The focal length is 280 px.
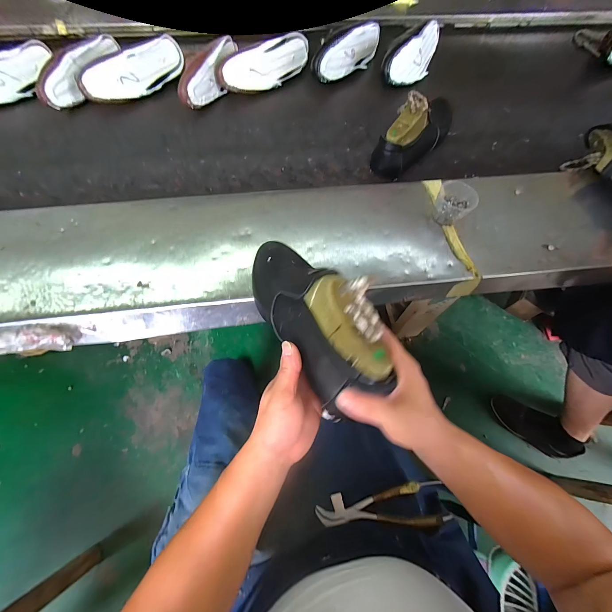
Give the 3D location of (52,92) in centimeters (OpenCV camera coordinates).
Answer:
(-58.1, -48.9, 65.2)

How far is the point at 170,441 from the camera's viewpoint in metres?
0.99

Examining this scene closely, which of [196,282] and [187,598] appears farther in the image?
[196,282]

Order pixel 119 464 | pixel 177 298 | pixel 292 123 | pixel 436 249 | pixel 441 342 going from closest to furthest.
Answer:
pixel 177 298 → pixel 436 249 → pixel 292 123 → pixel 119 464 → pixel 441 342

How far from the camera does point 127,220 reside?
0.49 metres

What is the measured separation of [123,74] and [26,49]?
0.26 metres

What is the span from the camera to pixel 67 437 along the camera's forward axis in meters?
0.97

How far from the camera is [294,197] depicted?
51.6cm

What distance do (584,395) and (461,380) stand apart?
0.33 meters

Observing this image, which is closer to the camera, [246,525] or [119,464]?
[246,525]

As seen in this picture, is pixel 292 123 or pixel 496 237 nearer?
pixel 496 237

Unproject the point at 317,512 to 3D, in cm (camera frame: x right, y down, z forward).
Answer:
(1.8, 32.8, 45.1)

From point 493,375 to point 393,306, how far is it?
0.47 meters

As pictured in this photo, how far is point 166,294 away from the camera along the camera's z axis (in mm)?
437

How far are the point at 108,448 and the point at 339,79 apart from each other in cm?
132.7

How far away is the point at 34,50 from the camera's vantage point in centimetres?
70.0

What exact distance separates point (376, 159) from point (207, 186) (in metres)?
0.36

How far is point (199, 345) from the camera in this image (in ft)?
3.67

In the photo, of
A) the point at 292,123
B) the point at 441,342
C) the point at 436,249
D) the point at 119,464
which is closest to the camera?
the point at 436,249

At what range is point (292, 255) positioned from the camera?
416 mm

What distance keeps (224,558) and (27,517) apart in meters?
1.11

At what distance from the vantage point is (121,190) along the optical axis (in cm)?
57.7

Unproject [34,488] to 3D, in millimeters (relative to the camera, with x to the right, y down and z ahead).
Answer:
(-880, 593, 923)
